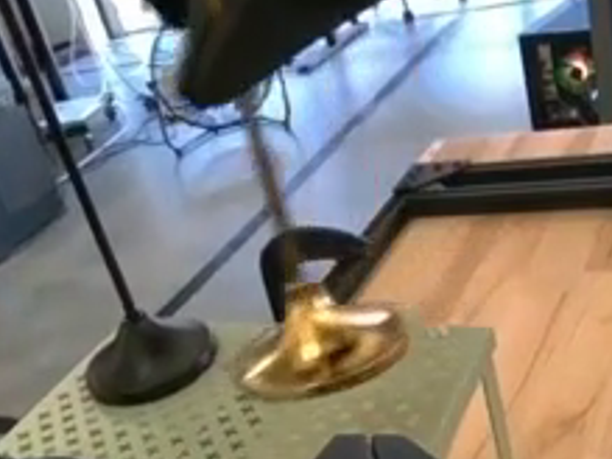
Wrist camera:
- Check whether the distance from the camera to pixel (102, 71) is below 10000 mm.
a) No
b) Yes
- b
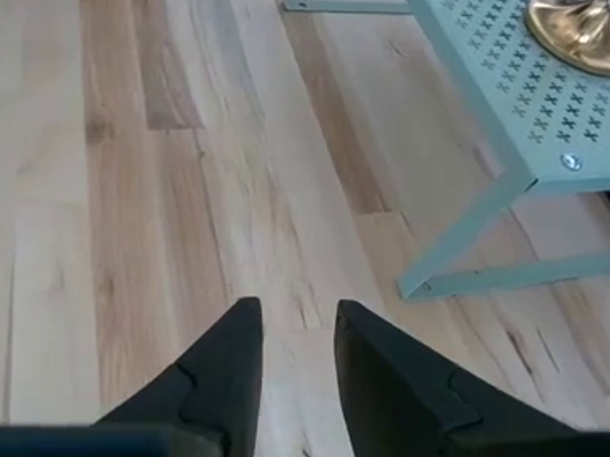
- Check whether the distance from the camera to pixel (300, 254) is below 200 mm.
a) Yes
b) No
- b
